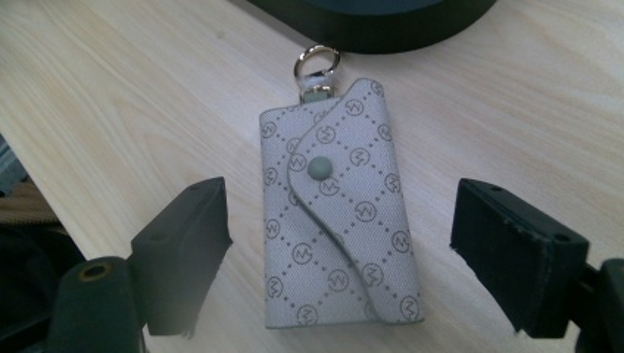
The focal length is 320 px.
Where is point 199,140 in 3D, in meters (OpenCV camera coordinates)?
(-0.066, -0.021, 0.188)

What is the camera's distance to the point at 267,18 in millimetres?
207

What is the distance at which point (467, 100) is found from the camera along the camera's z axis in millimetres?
163

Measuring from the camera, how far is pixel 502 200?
3.16 inches

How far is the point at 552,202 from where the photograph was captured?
0.140 metres

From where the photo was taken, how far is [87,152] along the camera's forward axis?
0.202 metres

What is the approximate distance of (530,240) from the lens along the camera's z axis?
67mm

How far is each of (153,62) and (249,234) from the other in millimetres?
141

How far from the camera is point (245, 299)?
0.505 feet

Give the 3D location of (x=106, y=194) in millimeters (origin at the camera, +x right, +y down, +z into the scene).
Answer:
(-122, 11, 189)

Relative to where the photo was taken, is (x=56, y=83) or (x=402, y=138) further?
(x=56, y=83)

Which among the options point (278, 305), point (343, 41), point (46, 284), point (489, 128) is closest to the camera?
point (278, 305)

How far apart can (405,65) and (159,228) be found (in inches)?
6.09

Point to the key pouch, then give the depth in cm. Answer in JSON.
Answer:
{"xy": [339, 214], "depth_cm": 12.8}

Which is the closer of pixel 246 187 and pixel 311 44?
pixel 246 187

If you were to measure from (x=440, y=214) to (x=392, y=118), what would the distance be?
5.5cm

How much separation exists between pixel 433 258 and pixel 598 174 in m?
0.081

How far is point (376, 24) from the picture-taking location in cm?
16.0
